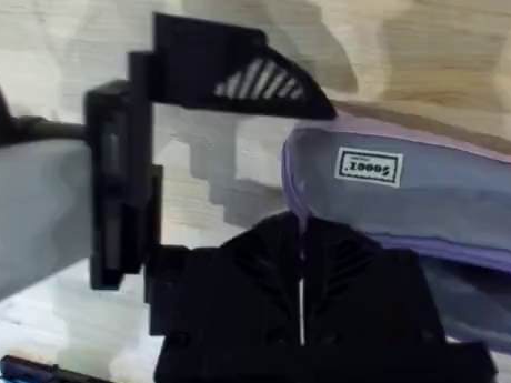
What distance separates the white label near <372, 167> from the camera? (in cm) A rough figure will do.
24 cm
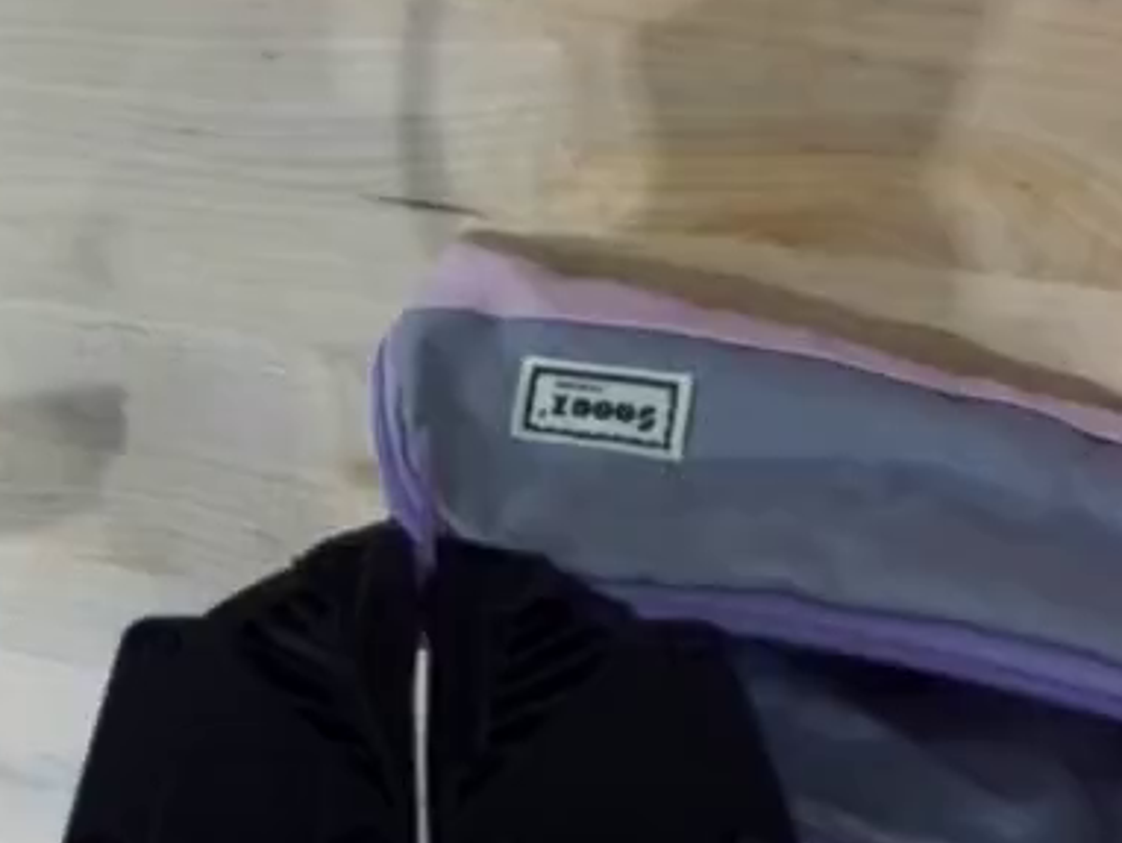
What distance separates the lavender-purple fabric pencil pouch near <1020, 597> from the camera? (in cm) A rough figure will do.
22 cm
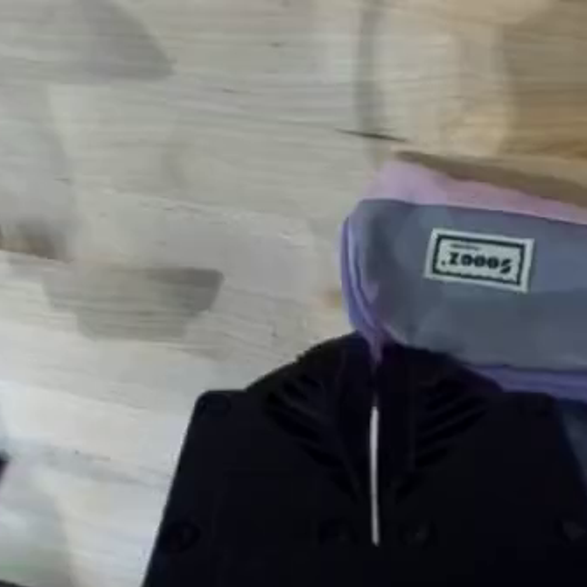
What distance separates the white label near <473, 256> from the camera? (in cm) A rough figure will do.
25 cm
